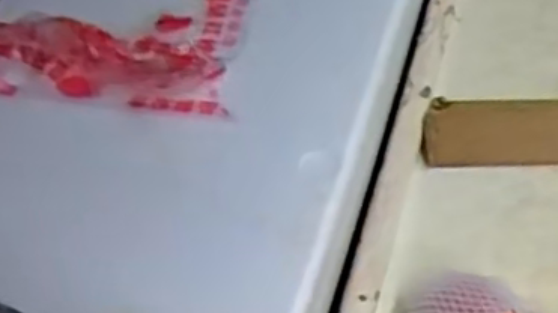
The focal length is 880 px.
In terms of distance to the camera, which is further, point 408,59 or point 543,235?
point 408,59

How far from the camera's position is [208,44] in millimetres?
787

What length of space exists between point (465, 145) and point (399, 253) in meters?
0.132

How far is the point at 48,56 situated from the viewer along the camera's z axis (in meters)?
0.767

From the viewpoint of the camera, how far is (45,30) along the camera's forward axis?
776 mm

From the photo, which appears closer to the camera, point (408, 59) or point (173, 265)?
point (173, 265)

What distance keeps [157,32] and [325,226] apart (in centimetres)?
25.3

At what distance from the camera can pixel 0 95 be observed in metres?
0.768

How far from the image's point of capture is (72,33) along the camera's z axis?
0.774 metres

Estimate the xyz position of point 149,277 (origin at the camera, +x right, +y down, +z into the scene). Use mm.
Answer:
(-97, 93, 686)

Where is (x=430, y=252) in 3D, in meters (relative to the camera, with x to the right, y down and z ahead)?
(0.123, 0.077, 0.706)

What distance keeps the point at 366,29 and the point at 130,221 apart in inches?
10.07

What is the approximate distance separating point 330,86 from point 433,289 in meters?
0.194

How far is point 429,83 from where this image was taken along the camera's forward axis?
0.803 m

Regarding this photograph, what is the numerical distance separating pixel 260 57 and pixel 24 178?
217mm

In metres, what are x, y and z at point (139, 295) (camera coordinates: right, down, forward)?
(-0.105, 0.106, 0.681)

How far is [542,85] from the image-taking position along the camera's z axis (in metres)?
0.813

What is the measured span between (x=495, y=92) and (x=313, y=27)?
0.580ft

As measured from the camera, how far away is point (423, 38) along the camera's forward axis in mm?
828

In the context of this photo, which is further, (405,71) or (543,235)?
(405,71)

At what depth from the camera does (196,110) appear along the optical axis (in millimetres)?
741
